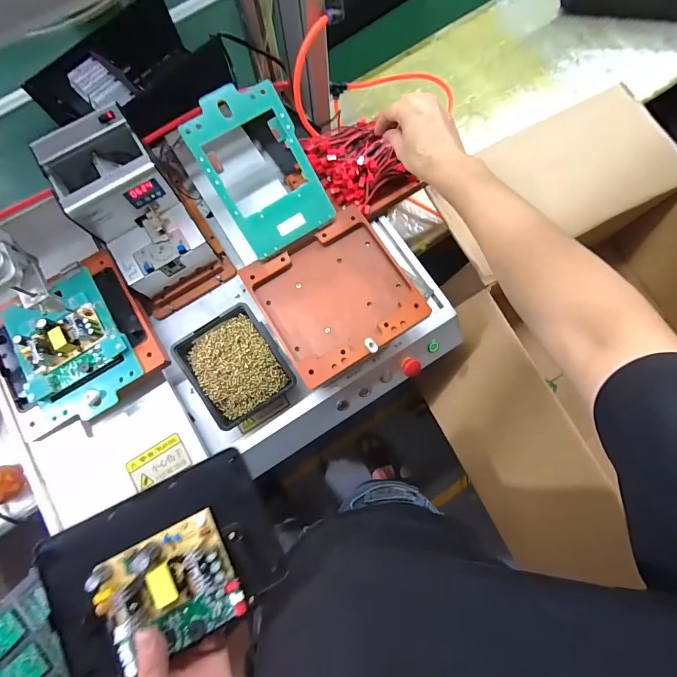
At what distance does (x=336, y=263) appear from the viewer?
51.9 cm

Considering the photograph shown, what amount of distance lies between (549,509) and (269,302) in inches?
20.43

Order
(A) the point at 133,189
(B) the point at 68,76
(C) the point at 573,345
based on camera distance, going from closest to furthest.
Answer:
(C) the point at 573,345 → (A) the point at 133,189 → (B) the point at 68,76

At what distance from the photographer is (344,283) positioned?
51.3 centimetres

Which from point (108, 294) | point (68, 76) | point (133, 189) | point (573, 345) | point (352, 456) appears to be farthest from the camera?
point (352, 456)

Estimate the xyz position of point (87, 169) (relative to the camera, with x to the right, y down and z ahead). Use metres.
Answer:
(-0.344, -0.232, 0.487)

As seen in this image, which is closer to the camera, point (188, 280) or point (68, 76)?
point (188, 280)

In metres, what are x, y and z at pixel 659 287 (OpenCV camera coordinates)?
(0.710, -0.114, 0.785)

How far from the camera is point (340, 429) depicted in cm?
135.1

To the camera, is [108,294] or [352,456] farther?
[352,456]

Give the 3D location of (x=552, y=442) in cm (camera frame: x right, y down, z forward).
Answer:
(32.4, 15.8, 53.7)

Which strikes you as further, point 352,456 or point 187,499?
point 352,456

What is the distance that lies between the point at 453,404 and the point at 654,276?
56.0 cm

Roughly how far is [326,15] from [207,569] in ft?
2.086

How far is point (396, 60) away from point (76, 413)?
3.178 ft

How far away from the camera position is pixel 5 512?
629 mm

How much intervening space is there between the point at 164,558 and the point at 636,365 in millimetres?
401

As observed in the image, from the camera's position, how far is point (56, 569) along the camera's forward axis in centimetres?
30.0

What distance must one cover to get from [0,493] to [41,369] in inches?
12.78

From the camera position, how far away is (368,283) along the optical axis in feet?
1.673

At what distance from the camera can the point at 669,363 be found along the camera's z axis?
0.246m

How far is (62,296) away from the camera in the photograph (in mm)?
486

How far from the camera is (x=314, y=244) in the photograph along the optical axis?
0.520 meters
